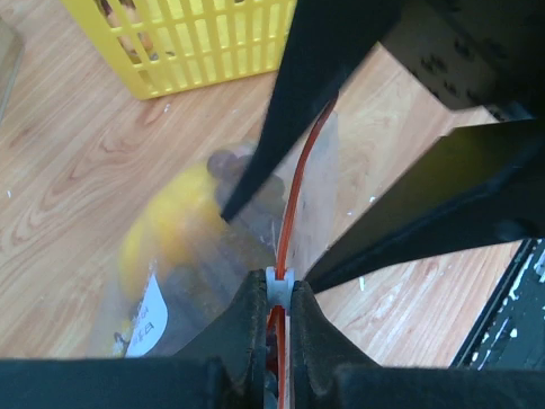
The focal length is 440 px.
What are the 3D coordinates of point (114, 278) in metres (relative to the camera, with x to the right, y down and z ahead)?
(-0.137, 0.064, 0.380)

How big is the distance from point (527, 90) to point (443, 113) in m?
0.368

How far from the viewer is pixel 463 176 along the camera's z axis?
0.336ft

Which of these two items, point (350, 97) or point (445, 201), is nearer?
point (445, 201)

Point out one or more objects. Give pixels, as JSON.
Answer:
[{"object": "zip-top bag", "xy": [197, 266]}, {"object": "small white label", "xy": [145, 319]}]

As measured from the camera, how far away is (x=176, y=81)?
411 mm

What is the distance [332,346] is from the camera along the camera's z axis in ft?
0.276

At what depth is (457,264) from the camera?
393 mm

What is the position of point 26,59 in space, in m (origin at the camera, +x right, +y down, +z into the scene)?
(-0.246, -0.145, 0.450)

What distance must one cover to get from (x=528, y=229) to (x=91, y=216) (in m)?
0.374

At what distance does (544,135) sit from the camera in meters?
0.087

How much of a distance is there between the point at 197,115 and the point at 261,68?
7.7cm

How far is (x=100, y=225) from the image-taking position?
15.56 inches

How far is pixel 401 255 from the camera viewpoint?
120 millimetres

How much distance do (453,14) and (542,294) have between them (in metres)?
0.374

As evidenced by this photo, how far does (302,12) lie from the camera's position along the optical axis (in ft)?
0.293

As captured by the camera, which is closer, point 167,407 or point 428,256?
point 167,407

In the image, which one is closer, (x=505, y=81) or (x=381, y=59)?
(x=505, y=81)
